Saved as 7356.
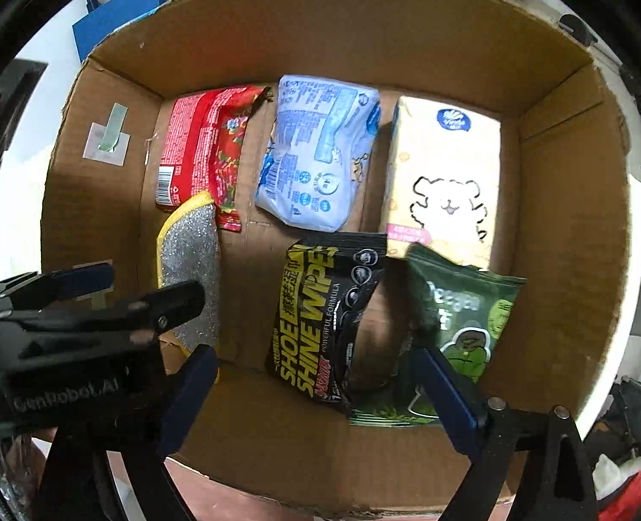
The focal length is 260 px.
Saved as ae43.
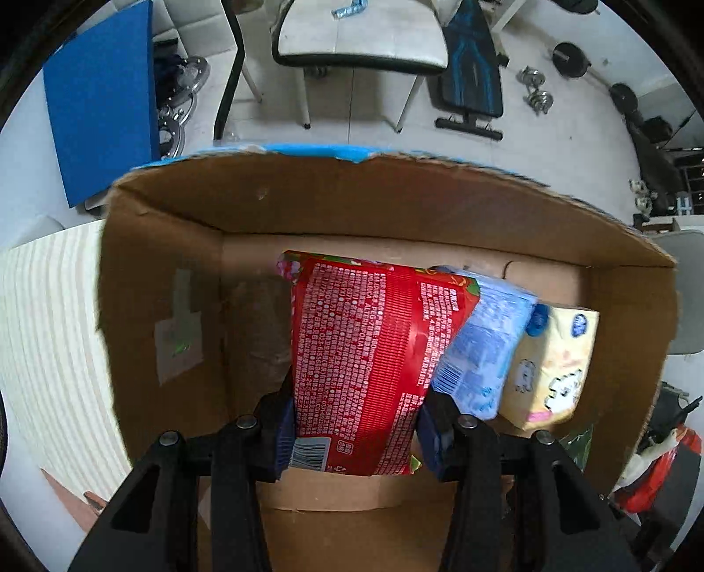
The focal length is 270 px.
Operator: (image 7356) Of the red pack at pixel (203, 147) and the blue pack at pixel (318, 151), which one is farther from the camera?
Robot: red pack
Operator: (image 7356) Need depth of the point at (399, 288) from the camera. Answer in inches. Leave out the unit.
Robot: 7.1
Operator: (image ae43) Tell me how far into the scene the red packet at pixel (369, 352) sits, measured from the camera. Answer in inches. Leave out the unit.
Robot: 3.5
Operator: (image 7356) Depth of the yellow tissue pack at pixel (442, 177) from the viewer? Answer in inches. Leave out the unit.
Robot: 5.0
